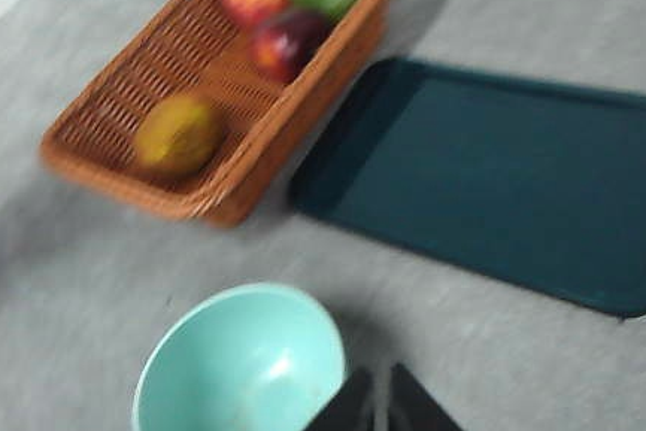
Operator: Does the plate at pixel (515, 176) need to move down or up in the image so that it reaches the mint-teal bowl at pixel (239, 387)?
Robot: down
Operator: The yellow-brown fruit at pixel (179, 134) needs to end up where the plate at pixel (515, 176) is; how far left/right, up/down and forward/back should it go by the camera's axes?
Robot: right 23.9 centimeters / down 3.5 centimeters / back 5.0 centimeters
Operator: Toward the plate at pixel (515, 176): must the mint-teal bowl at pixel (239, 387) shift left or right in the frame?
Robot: right
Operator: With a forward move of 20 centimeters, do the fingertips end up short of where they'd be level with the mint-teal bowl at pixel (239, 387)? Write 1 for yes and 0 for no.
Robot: 1
